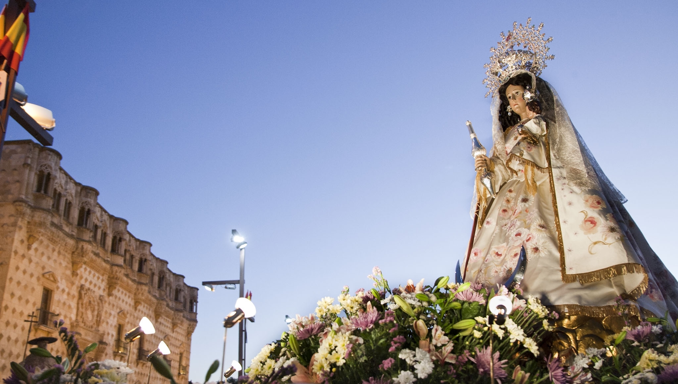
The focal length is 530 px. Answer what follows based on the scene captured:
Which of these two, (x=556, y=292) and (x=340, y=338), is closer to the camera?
(x=340, y=338)

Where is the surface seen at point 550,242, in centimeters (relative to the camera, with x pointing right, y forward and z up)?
(185, 467, -44)

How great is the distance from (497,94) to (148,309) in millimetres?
26702

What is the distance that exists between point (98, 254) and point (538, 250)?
21572mm

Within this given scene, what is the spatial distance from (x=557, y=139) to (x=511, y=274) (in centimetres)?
172

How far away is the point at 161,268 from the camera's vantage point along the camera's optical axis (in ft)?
106

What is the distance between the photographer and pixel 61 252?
787 inches

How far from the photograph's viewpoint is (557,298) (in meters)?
4.17

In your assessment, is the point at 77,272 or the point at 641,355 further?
the point at 77,272

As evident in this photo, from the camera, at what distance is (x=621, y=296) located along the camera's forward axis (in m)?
4.12

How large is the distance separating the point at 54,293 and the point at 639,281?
19.8m

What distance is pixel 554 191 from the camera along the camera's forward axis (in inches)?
196

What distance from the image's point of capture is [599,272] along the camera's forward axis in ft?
13.9

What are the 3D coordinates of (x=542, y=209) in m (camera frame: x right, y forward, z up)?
(1.91, 5.01, -0.16)

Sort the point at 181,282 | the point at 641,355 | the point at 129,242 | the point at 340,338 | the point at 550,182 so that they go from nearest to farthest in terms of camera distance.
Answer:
the point at 340,338 → the point at 641,355 → the point at 550,182 → the point at 129,242 → the point at 181,282

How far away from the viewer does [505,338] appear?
2.77 m

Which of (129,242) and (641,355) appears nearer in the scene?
(641,355)

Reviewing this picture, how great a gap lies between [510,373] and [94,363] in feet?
6.50

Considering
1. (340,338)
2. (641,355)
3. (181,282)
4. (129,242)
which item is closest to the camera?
(340,338)

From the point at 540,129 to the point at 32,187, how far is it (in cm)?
1816

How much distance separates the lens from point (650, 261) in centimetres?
489

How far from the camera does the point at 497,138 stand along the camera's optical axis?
6047 millimetres

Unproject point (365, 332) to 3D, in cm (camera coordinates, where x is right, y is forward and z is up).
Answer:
(13, 266, -70)
